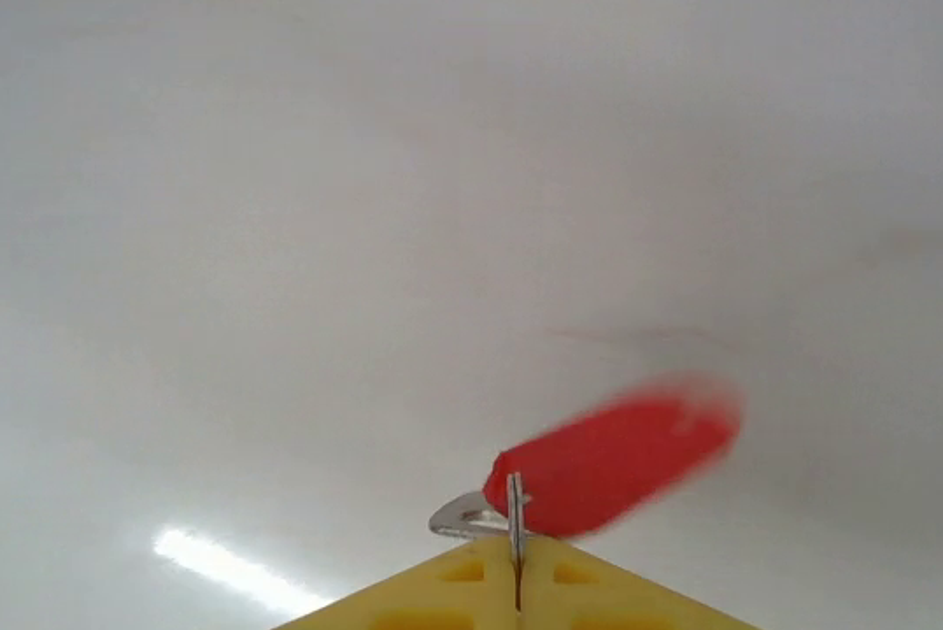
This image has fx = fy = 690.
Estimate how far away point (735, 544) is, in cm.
15.9
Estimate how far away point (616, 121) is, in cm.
17.0
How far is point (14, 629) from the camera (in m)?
0.187
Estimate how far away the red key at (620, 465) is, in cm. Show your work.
Physical size ~ 2.4 cm
Edge pixels: (593, 410), (639, 502)
Apparent size = sqrt((639 - 593)**2 + (502 - 410)**2) = 103 px
Distance from the camera = focal length * physical size / apparent size = 690 * 2.4 / 103 = 16.1 cm
